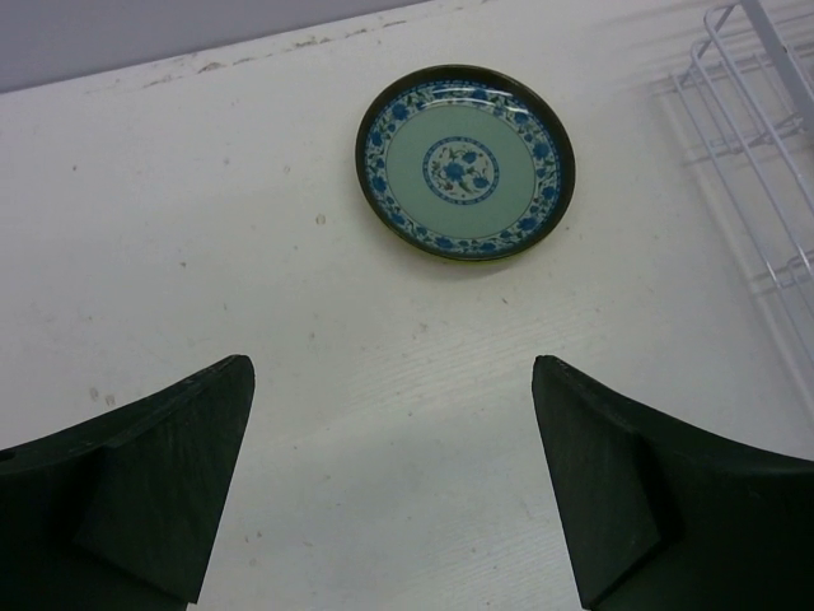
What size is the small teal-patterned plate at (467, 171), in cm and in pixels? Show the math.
Actual size ≈ 14.9 cm
Edges: (356, 162), (574, 162)
Apparent size = 574 − 356 = 218 px
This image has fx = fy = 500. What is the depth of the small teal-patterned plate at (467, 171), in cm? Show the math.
Distance from the camera = focal length × actual size ÷ apparent size = 500 × 14.9 ÷ 218 = 34.2 cm
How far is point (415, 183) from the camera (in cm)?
33.9
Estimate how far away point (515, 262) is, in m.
0.349
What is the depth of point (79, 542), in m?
0.072
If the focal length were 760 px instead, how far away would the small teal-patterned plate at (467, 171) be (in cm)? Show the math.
Distance from the camera = focal length × actual size ÷ apparent size = 760 × 14.9 ÷ 218 = 51.9 cm
